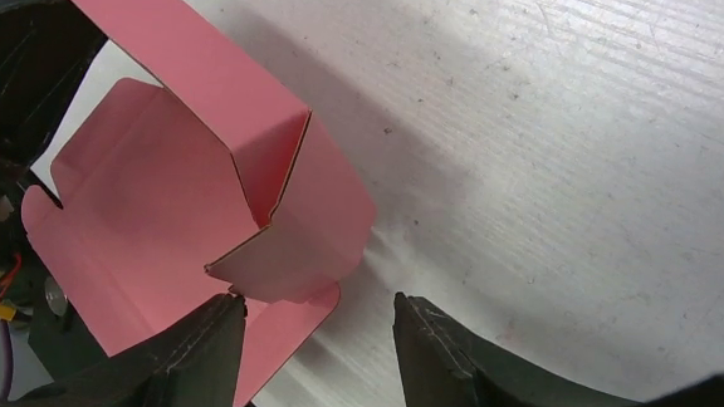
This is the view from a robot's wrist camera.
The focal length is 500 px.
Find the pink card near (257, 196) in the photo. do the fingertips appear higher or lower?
lower
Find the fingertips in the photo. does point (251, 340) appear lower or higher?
lower
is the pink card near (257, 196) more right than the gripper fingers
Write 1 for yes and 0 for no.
0
